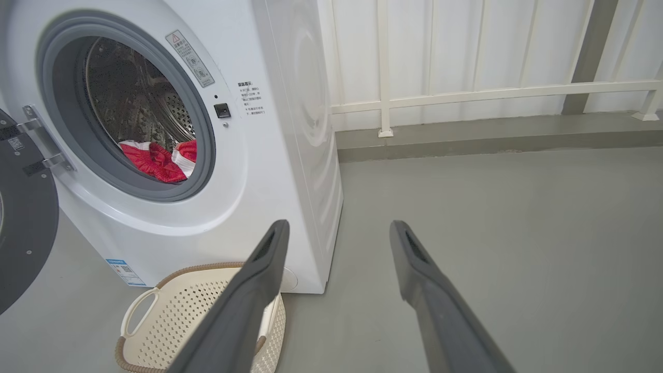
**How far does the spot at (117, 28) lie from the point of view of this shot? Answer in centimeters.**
Roughly 34.9 centimeters

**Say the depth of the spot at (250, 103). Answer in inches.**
Roughly 14.5 inches

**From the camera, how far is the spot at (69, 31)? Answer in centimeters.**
Roughly 35.5 centimeters

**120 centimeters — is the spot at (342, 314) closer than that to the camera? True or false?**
True

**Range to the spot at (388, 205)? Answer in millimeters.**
Roughly 872 millimeters

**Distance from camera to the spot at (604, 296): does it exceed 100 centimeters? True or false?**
False

